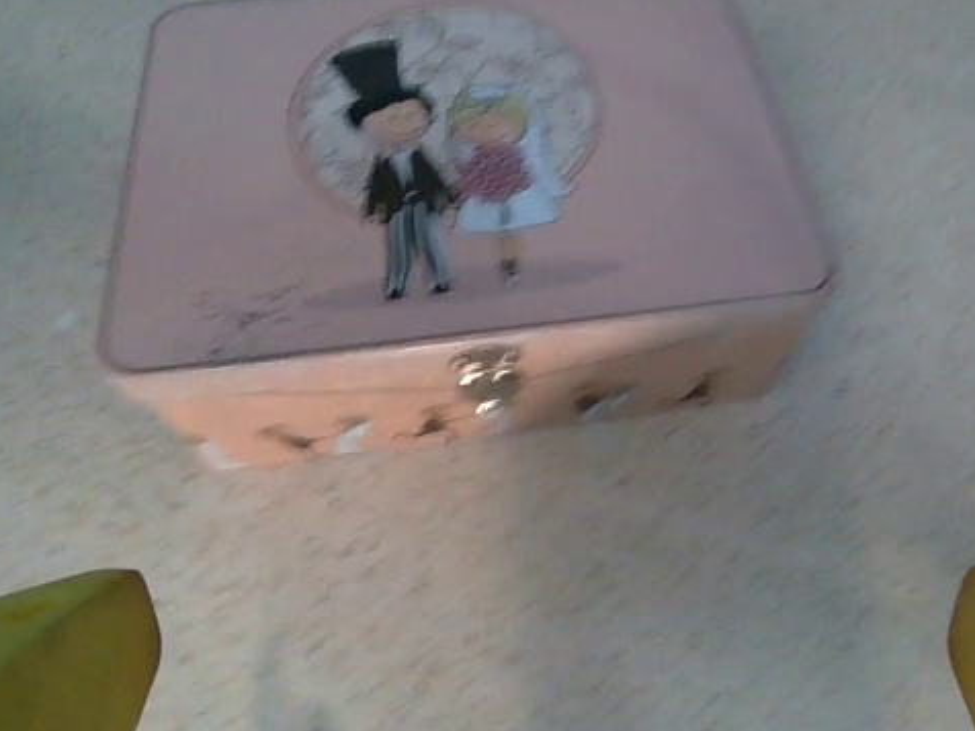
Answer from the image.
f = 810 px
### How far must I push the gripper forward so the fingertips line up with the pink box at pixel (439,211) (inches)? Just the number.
7.7

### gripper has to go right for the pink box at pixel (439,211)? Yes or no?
No.

